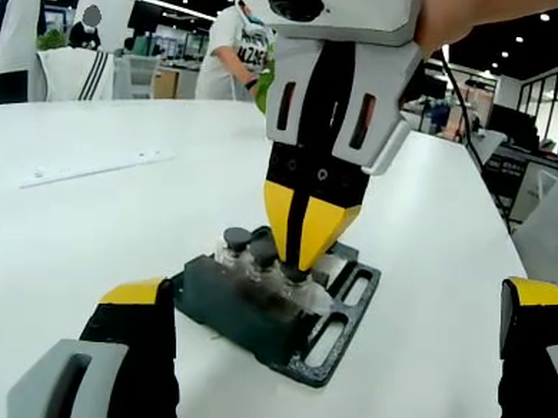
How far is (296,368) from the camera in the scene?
0.582 ft

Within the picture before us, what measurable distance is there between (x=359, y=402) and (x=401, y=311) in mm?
110

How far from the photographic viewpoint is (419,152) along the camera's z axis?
100.5 cm

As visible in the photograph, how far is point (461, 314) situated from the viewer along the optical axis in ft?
0.79

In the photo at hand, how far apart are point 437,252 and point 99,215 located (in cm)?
40.8

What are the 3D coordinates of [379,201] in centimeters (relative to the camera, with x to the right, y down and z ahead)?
(17.1, -1.1, 49.7)

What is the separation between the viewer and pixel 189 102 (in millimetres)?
1198

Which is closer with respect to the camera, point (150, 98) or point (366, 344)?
point (366, 344)

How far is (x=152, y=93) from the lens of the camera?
3.04 metres

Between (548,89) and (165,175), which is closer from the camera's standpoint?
(165,175)

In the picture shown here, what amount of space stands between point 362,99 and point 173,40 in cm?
642.5

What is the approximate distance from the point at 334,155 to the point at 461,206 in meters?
0.51

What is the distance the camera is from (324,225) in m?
0.15

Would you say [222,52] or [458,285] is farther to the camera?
[222,52]

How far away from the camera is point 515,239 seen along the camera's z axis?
1.245 feet

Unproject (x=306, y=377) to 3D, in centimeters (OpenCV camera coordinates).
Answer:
(1.3, 10.8, 17.2)

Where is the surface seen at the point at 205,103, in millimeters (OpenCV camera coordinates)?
(-333, -442, 1239)

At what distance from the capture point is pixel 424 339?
0.21m

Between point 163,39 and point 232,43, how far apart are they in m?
4.87

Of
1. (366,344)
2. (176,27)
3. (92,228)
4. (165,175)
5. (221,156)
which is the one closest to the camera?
(366,344)

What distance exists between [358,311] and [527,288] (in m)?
0.16

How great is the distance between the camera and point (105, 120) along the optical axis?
0.67 meters

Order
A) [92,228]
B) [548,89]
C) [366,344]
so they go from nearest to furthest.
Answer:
[366,344]
[92,228]
[548,89]
